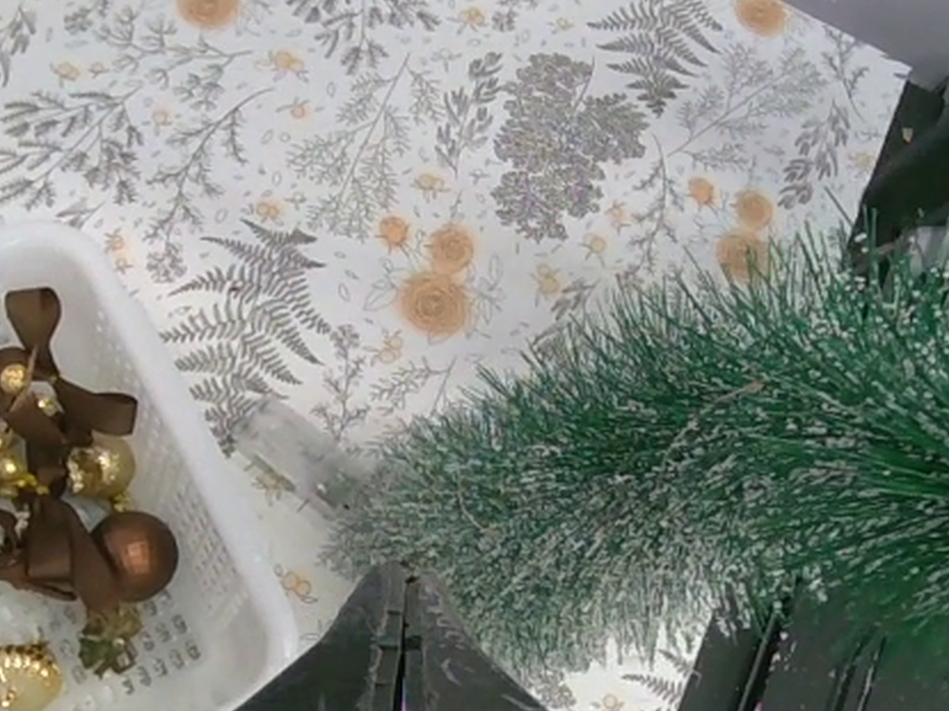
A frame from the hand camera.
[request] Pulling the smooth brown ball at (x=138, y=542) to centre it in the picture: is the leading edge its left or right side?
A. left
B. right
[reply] B
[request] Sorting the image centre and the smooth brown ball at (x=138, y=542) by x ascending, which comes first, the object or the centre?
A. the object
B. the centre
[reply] A
